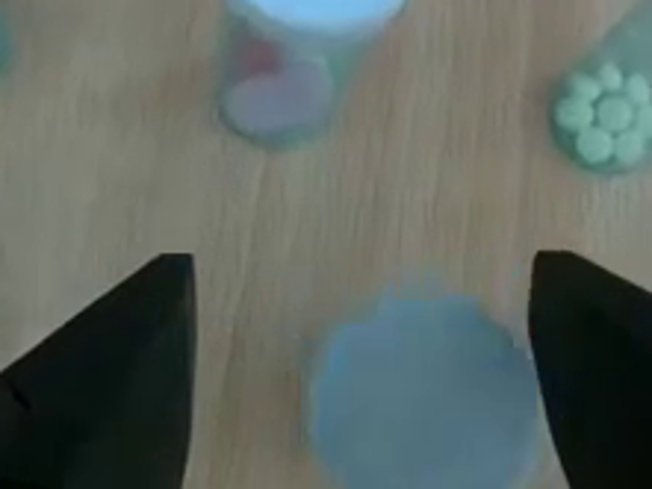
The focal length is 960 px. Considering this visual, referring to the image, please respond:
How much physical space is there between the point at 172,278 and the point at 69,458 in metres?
0.036

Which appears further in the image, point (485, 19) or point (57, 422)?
point (485, 19)

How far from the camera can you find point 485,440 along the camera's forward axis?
0.327ft

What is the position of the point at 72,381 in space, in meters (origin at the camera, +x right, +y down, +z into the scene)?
(-0.020, 0.010, 0.075)

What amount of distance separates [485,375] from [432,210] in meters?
0.076

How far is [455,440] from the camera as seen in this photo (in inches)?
3.91

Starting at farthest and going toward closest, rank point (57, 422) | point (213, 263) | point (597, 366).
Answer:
point (213, 263)
point (597, 366)
point (57, 422)

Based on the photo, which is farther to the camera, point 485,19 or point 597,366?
point 485,19

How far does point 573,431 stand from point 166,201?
0.292ft

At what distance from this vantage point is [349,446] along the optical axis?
0.098 metres

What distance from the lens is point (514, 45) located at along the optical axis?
18.3cm

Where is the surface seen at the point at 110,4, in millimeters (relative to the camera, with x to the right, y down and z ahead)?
(-40, -45, 173)

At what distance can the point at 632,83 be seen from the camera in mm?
161

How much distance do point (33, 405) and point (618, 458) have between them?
0.177 ft

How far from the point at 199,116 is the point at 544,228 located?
0.066 meters

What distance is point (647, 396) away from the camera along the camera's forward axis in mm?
86

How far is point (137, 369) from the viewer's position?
7.7 centimetres

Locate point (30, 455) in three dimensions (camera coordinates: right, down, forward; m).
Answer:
(-0.019, 0.014, 0.064)

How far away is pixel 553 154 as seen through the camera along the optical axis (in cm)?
18.0

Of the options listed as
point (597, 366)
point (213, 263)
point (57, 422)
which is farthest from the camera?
point (213, 263)

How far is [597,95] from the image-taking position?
177mm

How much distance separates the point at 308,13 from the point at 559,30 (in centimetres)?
8.6

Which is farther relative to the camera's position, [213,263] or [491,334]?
[213,263]
